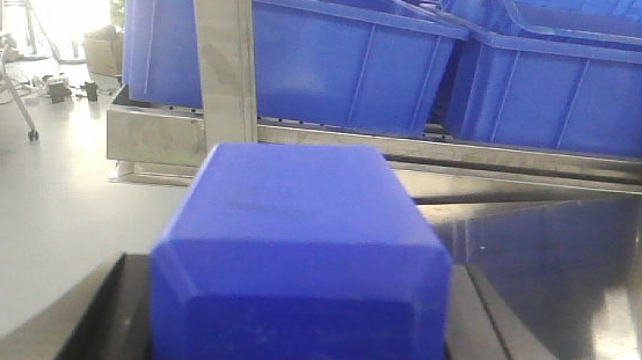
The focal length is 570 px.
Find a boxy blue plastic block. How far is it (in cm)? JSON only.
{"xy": [525, 90], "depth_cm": 78.4}
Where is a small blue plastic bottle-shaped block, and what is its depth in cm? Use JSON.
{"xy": [300, 269], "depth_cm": 7.6}
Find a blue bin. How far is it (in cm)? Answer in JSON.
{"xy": [350, 58], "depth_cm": 79.1}
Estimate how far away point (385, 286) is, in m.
0.075
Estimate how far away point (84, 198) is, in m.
2.381
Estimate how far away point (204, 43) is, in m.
0.634
